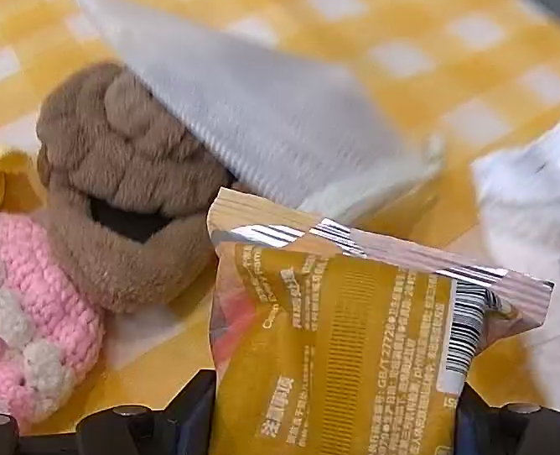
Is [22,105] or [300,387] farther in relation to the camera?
[22,105]

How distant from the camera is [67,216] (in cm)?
21.0

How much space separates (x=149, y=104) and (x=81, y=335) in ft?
0.266

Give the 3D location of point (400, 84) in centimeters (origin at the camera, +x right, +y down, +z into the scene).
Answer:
(5.7, -6.9, 29.3)

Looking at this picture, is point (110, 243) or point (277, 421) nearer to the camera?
point (277, 421)

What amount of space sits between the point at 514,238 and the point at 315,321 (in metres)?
0.094

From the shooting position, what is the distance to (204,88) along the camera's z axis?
20.2 cm

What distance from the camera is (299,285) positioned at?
128 millimetres

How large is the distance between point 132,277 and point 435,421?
4.81 inches

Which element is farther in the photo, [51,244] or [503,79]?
[503,79]

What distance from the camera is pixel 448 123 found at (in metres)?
0.280

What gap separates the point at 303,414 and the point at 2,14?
0.295 metres

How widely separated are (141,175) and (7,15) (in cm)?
17.3

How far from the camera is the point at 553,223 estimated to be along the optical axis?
179mm

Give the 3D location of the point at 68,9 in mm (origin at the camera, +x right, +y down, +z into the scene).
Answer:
(-117, -117, 314)

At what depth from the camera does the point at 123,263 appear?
20.3 centimetres

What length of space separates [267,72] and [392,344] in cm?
13.4

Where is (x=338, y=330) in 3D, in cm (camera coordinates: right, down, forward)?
(1.1, 2.0, 12.2)

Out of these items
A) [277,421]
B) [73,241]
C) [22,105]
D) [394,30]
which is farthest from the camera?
[394,30]

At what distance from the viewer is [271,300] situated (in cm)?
13.1

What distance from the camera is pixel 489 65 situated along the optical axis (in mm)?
308

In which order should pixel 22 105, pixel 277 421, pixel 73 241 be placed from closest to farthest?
pixel 277 421 → pixel 73 241 → pixel 22 105

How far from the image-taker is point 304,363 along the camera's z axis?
0.399 feet
